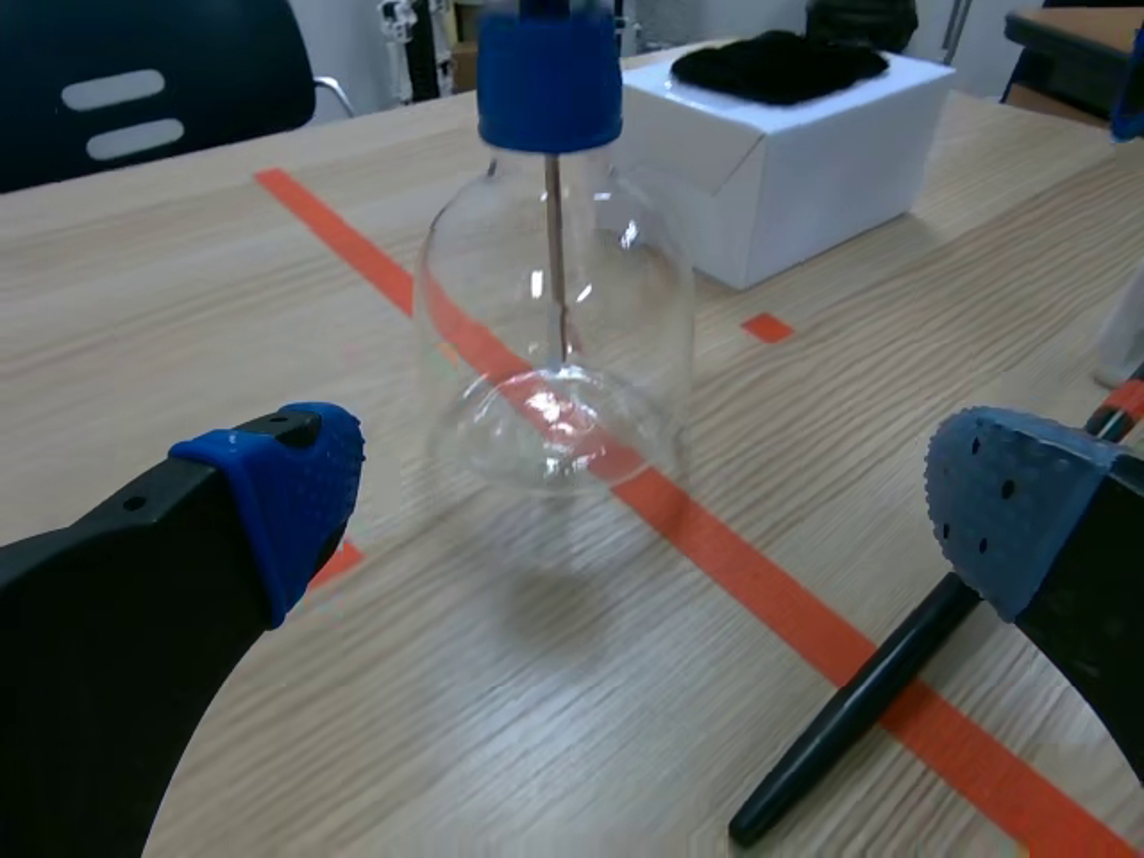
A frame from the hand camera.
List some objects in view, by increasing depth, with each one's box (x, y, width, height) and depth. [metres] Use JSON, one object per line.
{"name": "black pen", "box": [729, 363, 415, 484], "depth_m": 0.172}
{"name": "clear plastic container", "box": [415, 150, 279, 345], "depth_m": 0.193}
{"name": "white box", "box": [613, 55, 340, 235], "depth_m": 0.310}
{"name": "black furry object", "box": [672, 30, 216, 75], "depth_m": 0.335}
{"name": "black chair", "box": [0, 0, 352, 193], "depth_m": 0.755}

